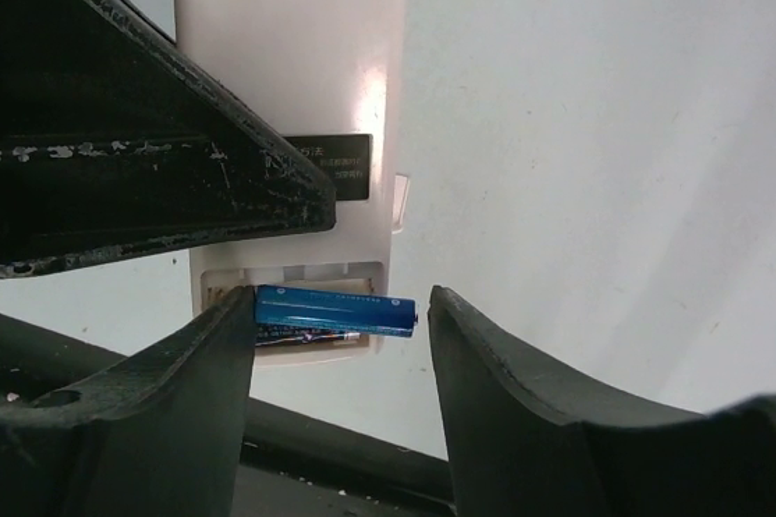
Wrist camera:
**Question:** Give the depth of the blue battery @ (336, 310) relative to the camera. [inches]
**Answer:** About 6 inches.

